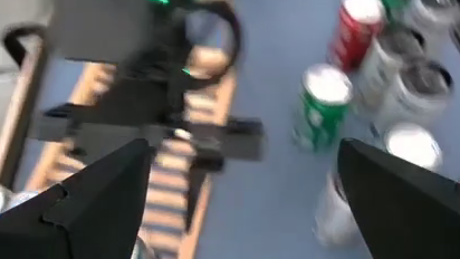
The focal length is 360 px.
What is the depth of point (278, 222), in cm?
47.3
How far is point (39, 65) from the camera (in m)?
0.67
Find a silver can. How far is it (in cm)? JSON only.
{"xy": [398, 44], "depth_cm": 43.9}
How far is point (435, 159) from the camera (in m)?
0.38
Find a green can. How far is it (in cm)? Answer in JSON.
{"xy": [327, 92], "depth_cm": 43.9}
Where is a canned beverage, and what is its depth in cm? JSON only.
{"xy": [417, 97], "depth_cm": 39.2}
